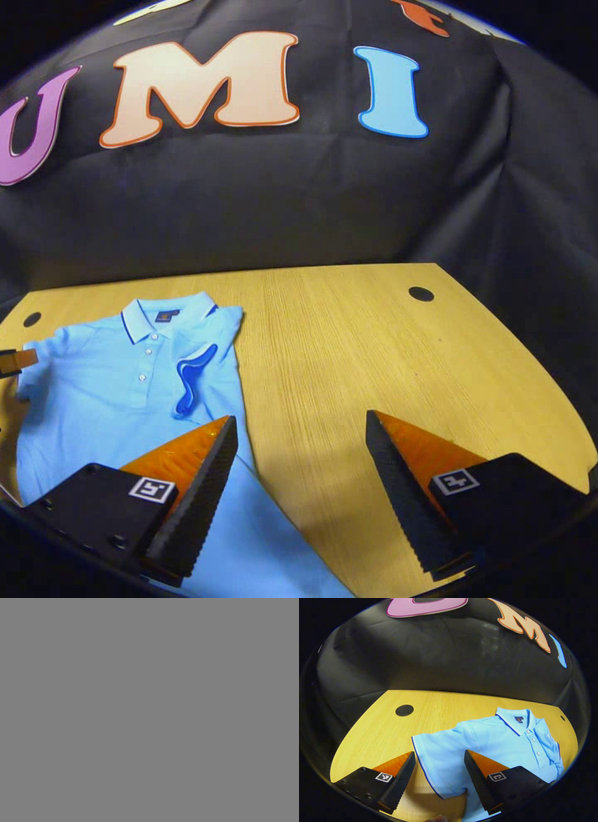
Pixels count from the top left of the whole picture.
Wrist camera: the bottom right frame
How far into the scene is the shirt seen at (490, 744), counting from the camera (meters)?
0.178 m from the camera.
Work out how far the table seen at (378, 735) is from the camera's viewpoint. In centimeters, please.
Somewhere near 16.9 cm.
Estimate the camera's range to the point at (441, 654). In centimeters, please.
About 25.5 cm.
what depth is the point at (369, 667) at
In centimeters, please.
Somewhere near 24.6 cm.
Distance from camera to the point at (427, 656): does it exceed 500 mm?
no
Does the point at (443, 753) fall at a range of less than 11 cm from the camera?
no
